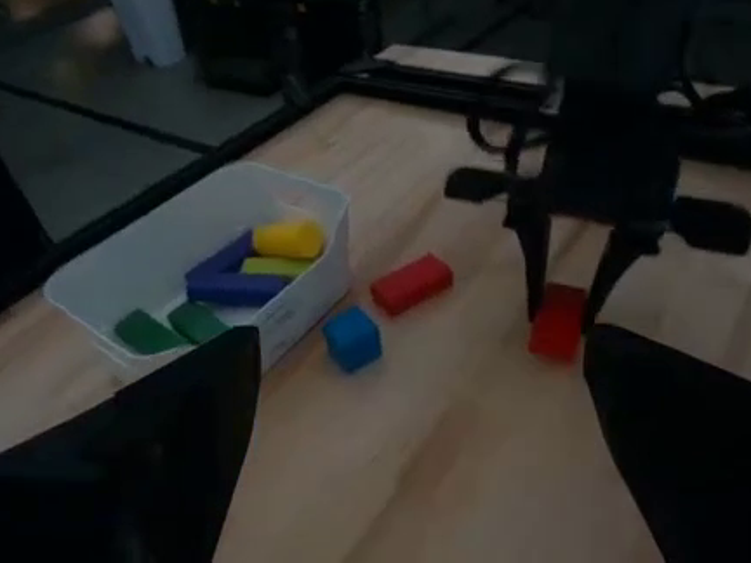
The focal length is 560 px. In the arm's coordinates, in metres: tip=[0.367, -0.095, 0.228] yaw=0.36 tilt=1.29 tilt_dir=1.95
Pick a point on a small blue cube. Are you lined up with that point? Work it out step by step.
Small blue cube: at (353, 337)
Spot straight below the gripper: below the image
Offset right in the image ≈ -0.037 m
Offset up in the image ≈ 0.201 m
Image right, in the arm's axes = (cos(yaw), sin(yaw)) = (cos(0.36), sin(0.36)) = (0.936, 0.352)
Image up, in the arm's axes = (-sin(yaw), cos(yaw)) = (-0.352, 0.936)
Move = offset right × image right + offset up × image up = -0.037 × (0.936, 0.352) + 0.201 × (-0.352, 0.936) = (-0.105, 0.175) m
New position = tip + move = (0.367, -0.095) + (-0.105, 0.175) = (0.262, 0.080) m
Length of the move = √((-0.105)² + 0.175²) = 0.204 m
Lined up (within 0.02 m)? 0.204 ≥ 0.02, so no
